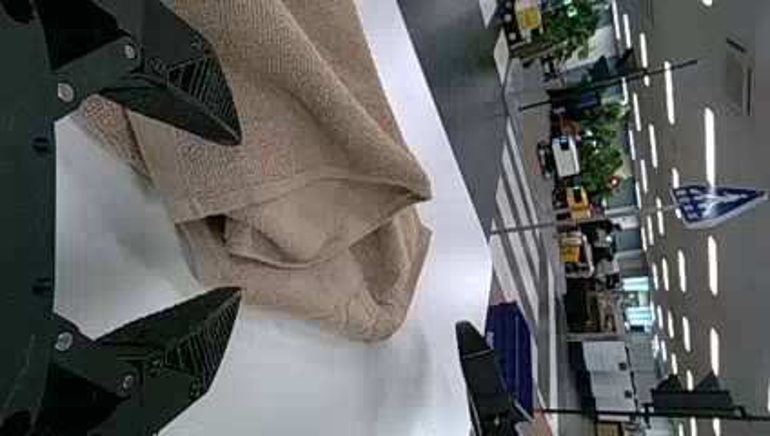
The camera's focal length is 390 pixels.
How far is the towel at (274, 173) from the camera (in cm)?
25.3
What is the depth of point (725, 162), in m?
5.356
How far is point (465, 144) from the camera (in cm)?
390.8
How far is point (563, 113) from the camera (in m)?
11.111
